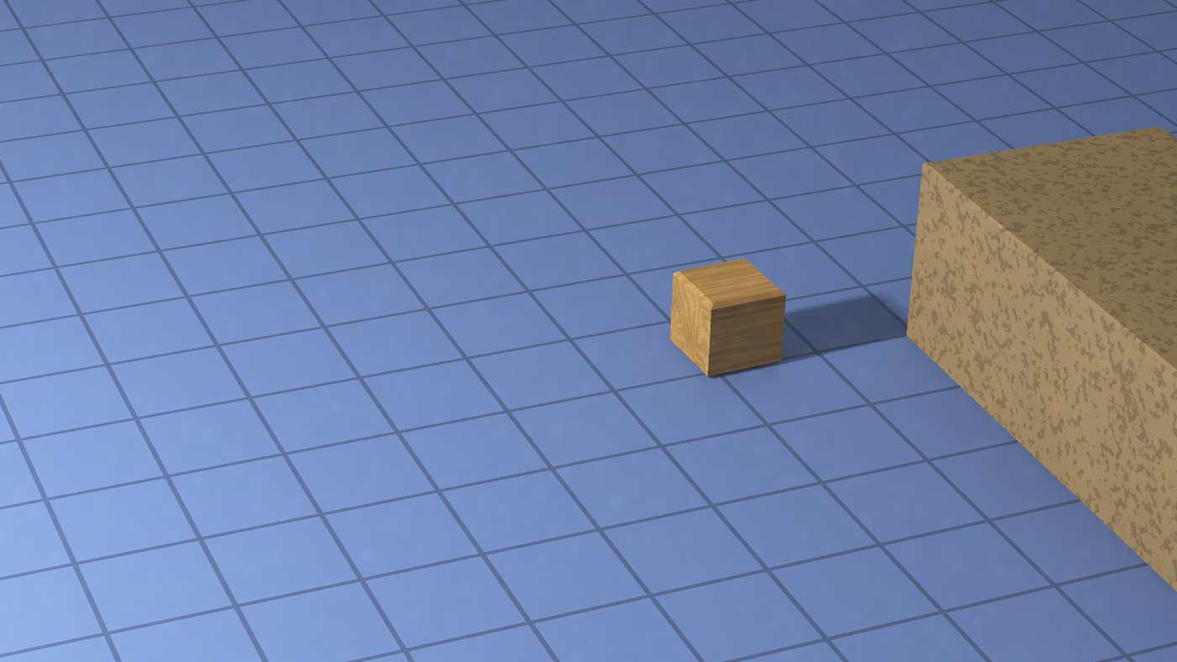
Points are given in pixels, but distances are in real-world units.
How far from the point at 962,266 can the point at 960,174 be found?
31mm

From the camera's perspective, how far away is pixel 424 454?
32.06 inches

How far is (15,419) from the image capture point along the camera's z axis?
826 millimetres

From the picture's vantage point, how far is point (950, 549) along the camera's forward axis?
2.539 feet

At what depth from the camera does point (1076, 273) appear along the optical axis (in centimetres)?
79.0

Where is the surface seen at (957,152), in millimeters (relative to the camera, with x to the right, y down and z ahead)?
(144, -70, 1023)

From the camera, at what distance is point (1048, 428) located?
0.81 meters

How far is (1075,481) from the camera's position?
2.622ft

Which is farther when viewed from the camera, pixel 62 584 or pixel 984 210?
pixel 984 210

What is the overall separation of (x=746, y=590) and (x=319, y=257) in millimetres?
248

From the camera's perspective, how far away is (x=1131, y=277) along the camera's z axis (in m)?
0.79

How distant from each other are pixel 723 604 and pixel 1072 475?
12.7 centimetres

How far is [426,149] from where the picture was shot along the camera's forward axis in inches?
39.91

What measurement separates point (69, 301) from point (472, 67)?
0.25m

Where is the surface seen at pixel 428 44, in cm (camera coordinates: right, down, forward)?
(-6.8, -12.1, 110.6)

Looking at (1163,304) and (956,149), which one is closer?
(1163,304)

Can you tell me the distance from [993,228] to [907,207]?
158mm

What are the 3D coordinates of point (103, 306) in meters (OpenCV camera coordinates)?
(-0.165, -0.008, 0.894)

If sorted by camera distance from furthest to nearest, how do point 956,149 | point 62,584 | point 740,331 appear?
point 956,149 → point 740,331 → point 62,584

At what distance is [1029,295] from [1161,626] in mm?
118

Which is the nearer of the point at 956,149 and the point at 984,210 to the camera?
the point at 984,210

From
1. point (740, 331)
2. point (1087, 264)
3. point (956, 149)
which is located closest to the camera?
point (1087, 264)

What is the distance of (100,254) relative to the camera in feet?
3.04
